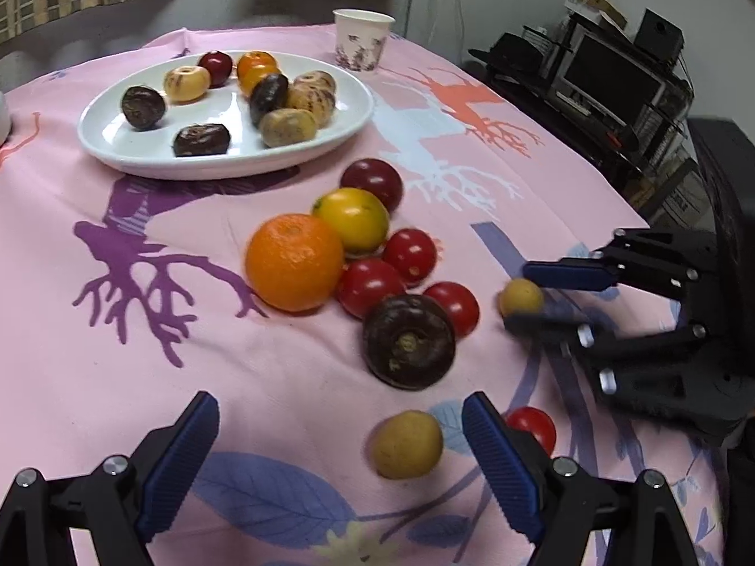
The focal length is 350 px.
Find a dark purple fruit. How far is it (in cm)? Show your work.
Pixel: (410, 337)
Opposite edges: (409, 294), (409, 389)
Span in pixels = 389 - 294 = 95 px
Real span: about 4.1 cm
Distance from the camera = focal length * real span / span in pixels = 350 * 4.1 / 95 = 15.1 cm
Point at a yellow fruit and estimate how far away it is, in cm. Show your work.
Pixel: (353, 212)
Opposite edges: (332, 191), (379, 245)
Span in pixels = sqrt((379 - 332)^2 + (245 - 191)^2) = 72 px
Real span: about 3.8 cm
Distance from the camera = focal length * real span / span in pixels = 350 * 3.8 / 72 = 18.5 cm
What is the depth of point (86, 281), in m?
0.155
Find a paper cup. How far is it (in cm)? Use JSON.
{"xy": [362, 32], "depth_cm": 31.5}
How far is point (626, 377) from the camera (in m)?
0.107
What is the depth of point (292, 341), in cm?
15.6
